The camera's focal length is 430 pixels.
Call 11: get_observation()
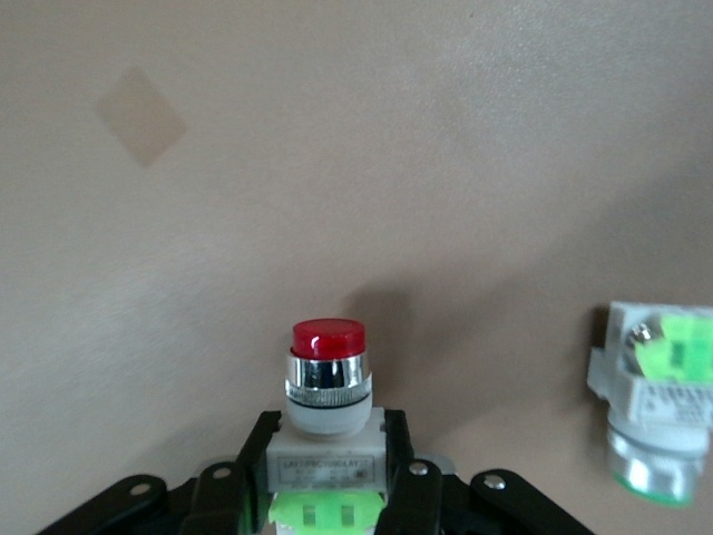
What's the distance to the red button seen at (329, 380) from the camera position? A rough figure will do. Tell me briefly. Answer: Somewhere near 13 cm.
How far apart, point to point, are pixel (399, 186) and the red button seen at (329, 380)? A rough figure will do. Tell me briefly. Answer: I'd say 7 cm.
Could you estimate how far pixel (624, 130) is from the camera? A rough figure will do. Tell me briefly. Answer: 15 cm.
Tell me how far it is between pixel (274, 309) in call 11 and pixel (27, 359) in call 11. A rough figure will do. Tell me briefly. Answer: Estimated: 11 cm.
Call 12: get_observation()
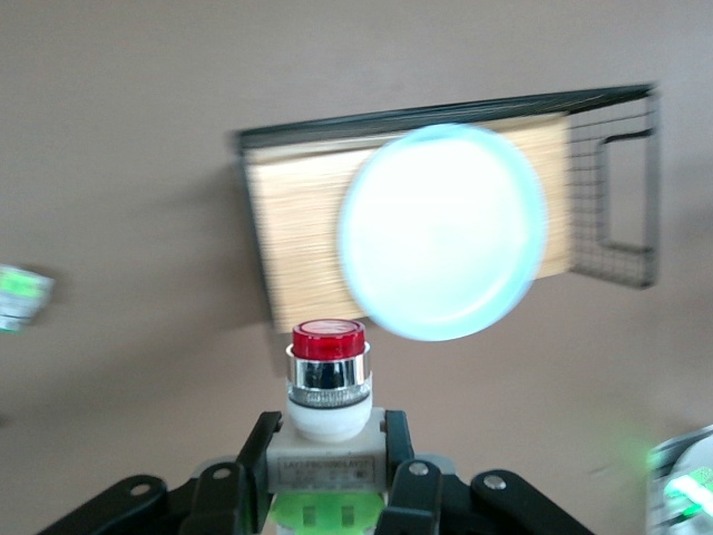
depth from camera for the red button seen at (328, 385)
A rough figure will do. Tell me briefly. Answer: Close to 13 cm.
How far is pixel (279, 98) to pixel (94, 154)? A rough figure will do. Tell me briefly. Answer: It's about 20 cm.
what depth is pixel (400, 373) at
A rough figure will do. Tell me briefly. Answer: 59 cm.
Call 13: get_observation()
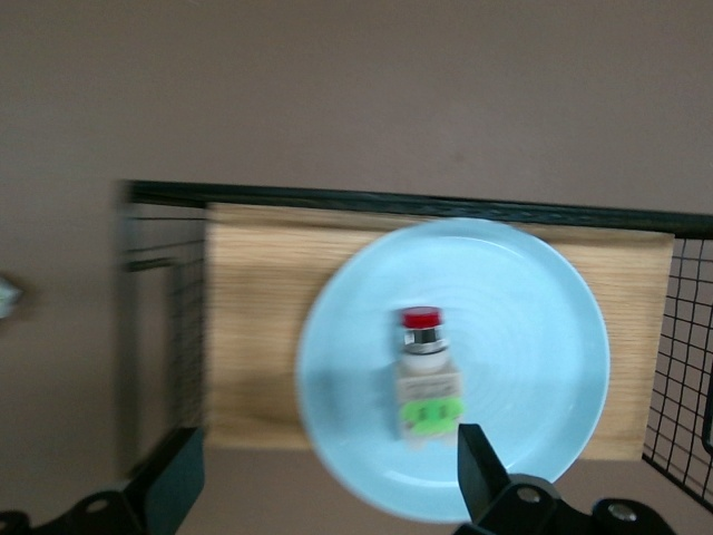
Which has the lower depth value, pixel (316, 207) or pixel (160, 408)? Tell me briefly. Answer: Looks like pixel (316, 207).
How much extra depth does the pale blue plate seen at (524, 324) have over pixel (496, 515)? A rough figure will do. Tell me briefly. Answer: 18 cm, approximately.
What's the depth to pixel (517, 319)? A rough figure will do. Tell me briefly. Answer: I'd say 27 cm.
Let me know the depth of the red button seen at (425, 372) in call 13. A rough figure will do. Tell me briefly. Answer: It's 27 cm away.
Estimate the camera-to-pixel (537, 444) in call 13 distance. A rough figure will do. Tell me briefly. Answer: Its depth is about 28 cm.
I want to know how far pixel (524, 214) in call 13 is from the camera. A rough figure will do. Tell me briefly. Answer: About 22 cm from the camera.
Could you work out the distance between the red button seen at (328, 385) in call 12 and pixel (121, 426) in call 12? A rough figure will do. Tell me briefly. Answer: ~49 cm
